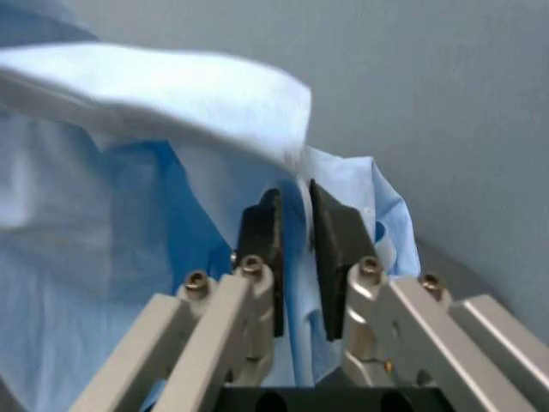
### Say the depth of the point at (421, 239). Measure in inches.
22.4 inches from the camera.

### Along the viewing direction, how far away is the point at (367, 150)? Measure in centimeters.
Its depth is about 54.3 centimeters.

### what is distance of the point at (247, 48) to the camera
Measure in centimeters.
I'd say 57.0 centimeters.

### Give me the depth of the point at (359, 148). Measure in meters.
Around 0.550 meters.

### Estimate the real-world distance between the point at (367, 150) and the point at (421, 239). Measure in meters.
Just about 0.182 meters.

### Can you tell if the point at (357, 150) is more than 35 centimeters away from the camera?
Yes.

